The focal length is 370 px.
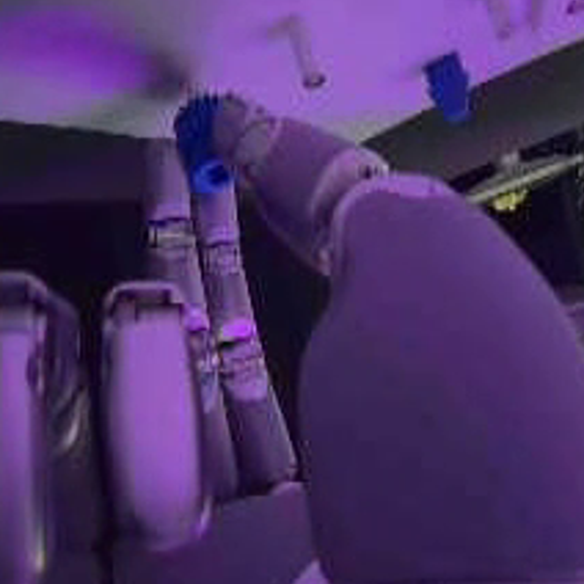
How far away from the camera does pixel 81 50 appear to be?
0.293 ft

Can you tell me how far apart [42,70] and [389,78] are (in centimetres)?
15.5

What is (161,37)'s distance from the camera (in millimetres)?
99

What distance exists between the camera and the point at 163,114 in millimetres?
141

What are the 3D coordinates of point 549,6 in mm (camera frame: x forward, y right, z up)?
(117, 110, 97)

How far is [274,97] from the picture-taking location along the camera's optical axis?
0.16 m

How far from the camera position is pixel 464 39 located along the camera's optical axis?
5.92 inches

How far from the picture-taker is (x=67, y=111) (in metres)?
0.11

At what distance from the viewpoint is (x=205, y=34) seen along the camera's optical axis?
0.10 meters

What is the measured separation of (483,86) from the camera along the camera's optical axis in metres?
0.22

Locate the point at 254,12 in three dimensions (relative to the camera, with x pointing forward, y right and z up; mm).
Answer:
(103, -12, 70)

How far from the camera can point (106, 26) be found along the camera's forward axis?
85mm

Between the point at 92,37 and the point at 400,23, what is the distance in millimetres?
113

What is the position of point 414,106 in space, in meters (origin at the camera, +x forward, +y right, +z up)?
(0.220, 0.079, 0.096)
